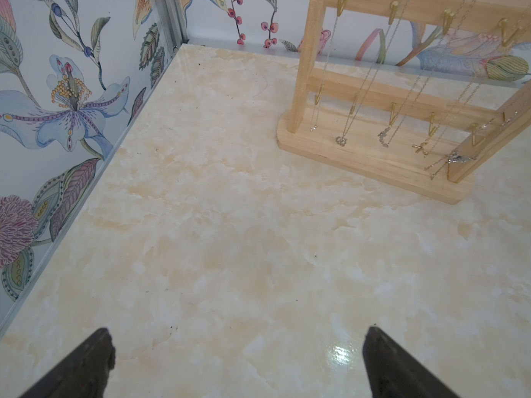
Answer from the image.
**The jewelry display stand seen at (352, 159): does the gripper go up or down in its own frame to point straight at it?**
Move down.

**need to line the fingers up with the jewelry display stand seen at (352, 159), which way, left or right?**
Hmm, right.

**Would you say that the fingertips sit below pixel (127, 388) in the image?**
No.

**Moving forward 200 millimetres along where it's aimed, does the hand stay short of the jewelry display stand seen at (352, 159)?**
Yes

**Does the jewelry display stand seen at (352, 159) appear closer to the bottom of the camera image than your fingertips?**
No.

